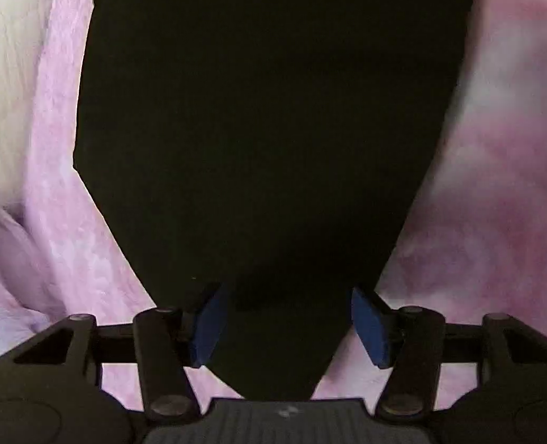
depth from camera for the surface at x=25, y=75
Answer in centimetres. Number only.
74.9

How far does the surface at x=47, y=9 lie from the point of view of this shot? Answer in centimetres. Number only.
70.8

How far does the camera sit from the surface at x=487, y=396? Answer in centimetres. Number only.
6.0

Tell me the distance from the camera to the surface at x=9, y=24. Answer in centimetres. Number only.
67.2

